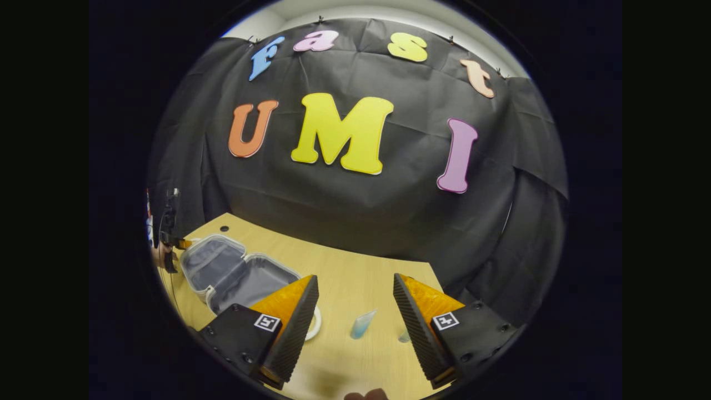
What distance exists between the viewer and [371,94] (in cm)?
57.6

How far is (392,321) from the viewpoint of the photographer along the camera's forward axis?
44.9 cm

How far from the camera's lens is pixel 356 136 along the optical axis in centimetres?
64.2

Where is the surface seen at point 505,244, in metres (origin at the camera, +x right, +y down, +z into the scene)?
(0.885, 0.174, 0.747)

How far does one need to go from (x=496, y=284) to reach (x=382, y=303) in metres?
0.800

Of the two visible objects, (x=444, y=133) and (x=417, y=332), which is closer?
(x=417, y=332)

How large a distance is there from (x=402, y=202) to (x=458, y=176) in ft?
0.880

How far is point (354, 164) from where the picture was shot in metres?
0.679

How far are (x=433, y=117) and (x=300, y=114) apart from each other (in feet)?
1.803

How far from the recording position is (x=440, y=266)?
2.725ft

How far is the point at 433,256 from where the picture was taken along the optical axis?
80.5 centimetres

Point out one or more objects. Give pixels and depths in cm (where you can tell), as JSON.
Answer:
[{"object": "greenish bottle", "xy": [405, 335]}, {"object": "table", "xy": [344, 278], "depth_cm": 62.8}, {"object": "open suitcase", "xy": [233, 275], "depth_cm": 44.2}, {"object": "blue tube", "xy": [361, 324], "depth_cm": 33.0}]

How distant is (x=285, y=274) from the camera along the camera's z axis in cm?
51.7

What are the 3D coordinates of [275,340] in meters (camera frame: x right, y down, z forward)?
(-0.035, 0.065, 0.061)

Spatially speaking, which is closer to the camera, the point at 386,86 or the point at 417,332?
the point at 417,332

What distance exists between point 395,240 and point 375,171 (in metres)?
0.344

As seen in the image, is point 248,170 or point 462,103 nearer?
point 462,103

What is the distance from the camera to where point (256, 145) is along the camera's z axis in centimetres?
74.0
